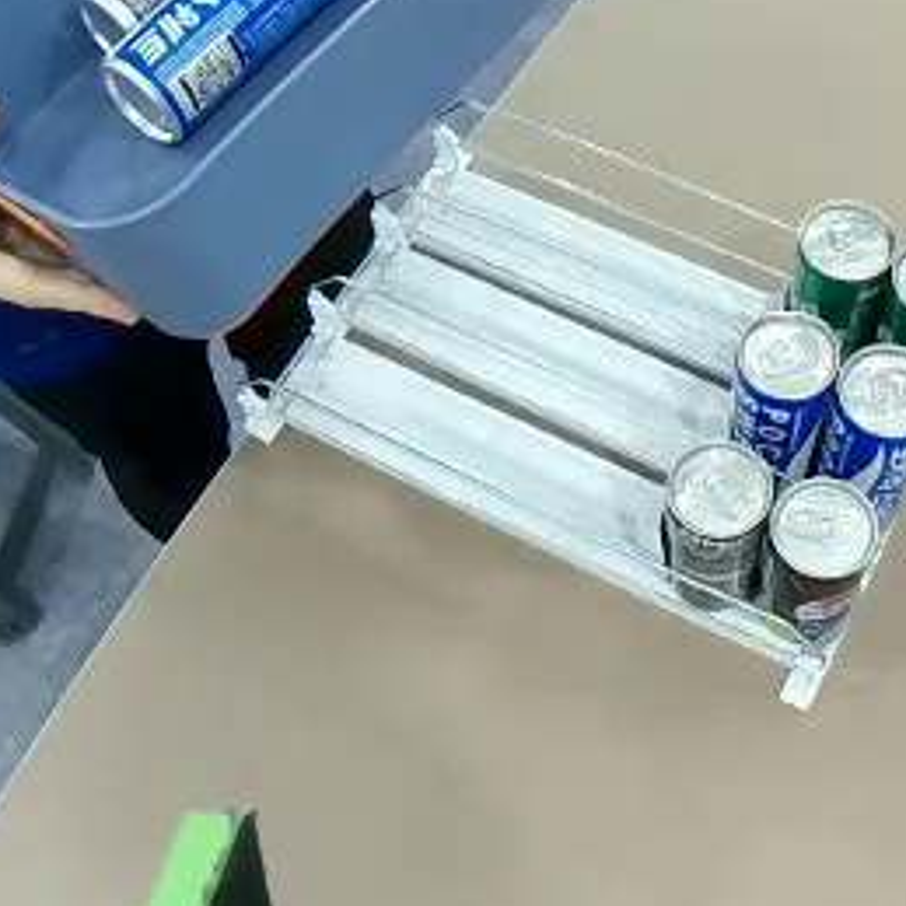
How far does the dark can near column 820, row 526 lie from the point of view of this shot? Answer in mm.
593 millimeters
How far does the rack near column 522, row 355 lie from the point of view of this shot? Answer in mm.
775 millimeters
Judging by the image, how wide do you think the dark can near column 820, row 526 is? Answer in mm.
50 millimeters
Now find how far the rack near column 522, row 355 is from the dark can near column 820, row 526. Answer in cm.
25.5 centimeters
